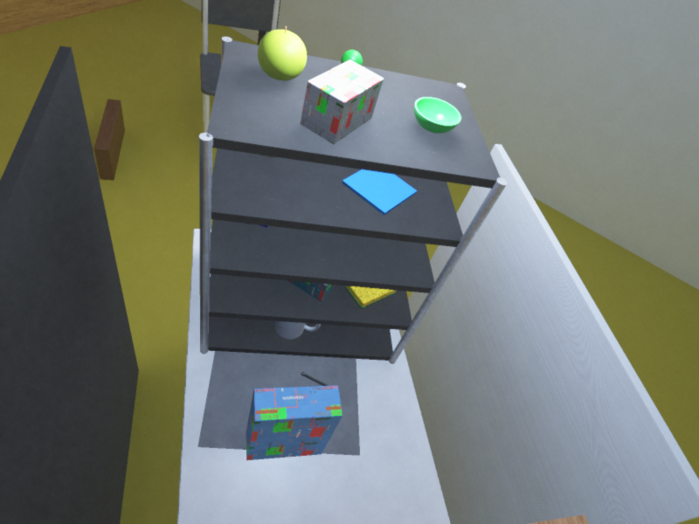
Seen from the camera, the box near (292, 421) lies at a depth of 84.9 centimetres.
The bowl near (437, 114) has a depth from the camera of 84.3 centimetres.
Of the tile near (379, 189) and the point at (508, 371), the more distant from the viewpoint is the point at (508, 371).
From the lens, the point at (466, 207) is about 144.4 centimetres away.
